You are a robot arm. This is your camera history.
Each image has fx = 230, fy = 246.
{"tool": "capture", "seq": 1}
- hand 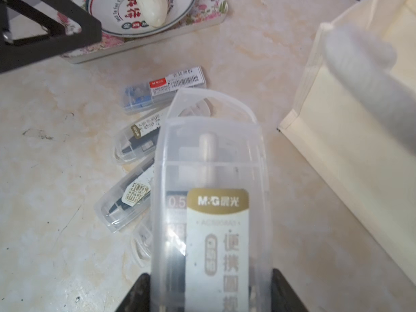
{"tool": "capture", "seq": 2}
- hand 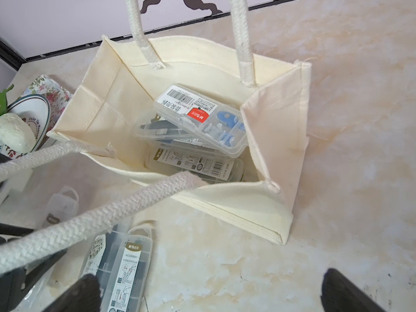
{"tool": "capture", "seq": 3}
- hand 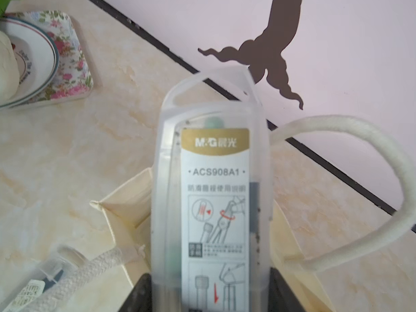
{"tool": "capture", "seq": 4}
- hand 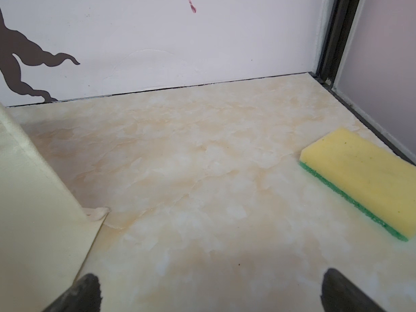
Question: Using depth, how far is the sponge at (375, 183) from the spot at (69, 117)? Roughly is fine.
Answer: Around 43 cm, point to point.

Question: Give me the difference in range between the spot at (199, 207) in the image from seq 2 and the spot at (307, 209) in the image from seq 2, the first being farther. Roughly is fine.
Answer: Approximately 4 cm.

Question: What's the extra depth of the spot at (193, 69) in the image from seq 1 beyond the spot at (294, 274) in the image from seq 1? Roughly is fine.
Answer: 10 cm farther.

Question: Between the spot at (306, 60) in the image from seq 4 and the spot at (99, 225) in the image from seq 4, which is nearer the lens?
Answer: The closer one is the spot at (99, 225) in the image from seq 4.

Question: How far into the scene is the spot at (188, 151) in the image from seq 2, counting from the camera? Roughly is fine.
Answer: Estimated at 28 cm.

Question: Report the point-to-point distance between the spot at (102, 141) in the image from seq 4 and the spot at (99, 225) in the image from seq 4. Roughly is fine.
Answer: I get 14 cm.

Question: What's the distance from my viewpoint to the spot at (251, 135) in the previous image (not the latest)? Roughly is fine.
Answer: 9 cm, roughly.

